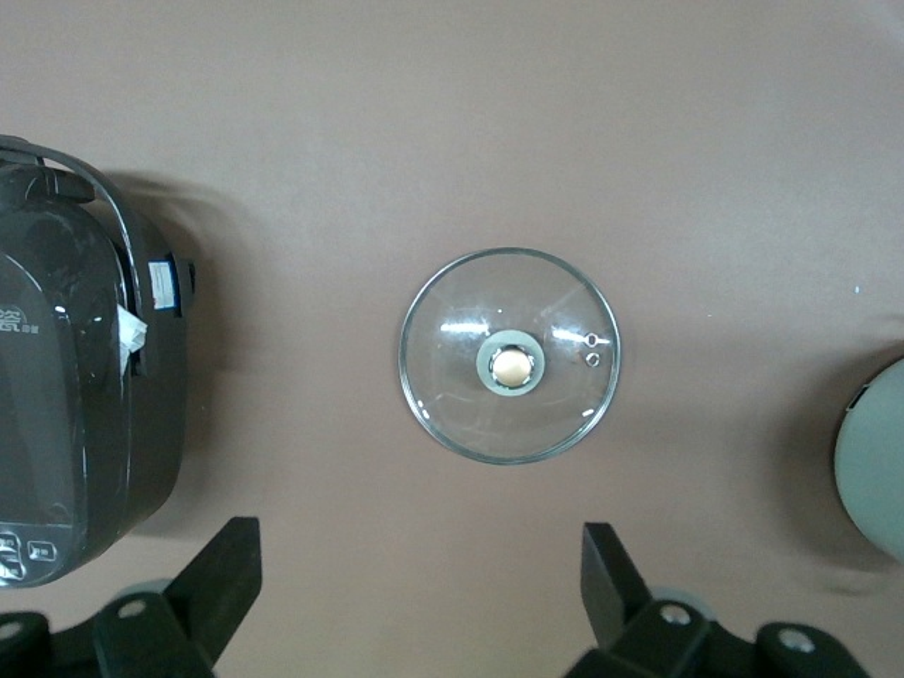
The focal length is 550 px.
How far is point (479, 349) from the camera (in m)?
0.571
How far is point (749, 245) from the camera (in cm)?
57.7
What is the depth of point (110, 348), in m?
0.461
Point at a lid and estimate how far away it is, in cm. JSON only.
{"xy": [510, 352], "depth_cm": 54.4}
